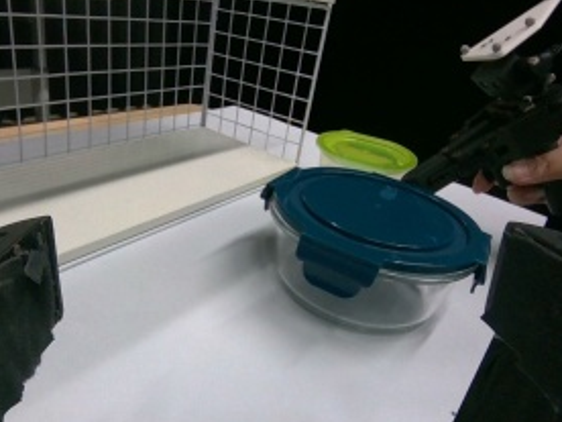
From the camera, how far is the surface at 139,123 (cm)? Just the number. 60
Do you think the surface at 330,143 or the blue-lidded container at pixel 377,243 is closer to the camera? blue-lidded container at pixel 377,243
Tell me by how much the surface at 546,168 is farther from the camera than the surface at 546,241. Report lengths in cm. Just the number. 29
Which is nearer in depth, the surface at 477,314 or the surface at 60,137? surface at 477,314
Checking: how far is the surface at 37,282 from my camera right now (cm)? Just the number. 8
